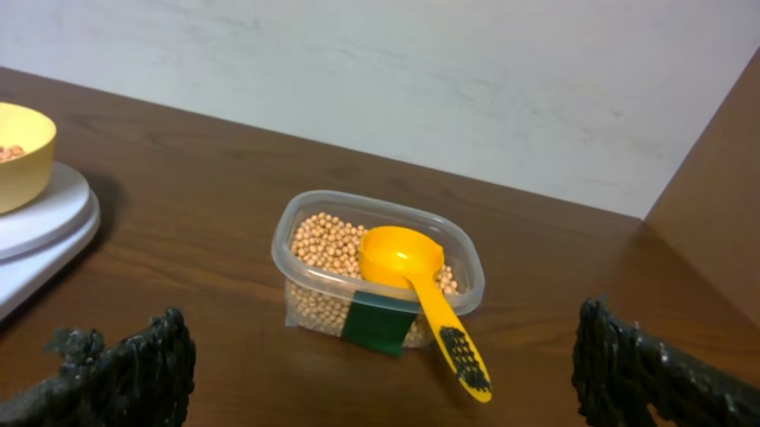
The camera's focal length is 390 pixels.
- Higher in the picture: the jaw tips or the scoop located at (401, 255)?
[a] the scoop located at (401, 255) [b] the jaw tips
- a
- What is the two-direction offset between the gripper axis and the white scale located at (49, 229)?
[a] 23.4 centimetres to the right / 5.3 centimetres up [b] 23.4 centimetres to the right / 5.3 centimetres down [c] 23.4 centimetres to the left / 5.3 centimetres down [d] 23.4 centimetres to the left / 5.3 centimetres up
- c
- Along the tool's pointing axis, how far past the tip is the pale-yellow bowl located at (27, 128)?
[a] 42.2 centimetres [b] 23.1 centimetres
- b
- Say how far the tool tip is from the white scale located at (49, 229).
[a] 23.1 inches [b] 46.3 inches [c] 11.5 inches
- c
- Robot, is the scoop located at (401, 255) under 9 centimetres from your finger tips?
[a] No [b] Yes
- a
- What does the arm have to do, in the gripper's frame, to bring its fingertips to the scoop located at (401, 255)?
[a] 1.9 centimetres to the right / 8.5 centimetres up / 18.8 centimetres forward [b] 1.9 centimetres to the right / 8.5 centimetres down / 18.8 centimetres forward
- b
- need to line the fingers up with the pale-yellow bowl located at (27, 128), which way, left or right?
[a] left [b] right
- a
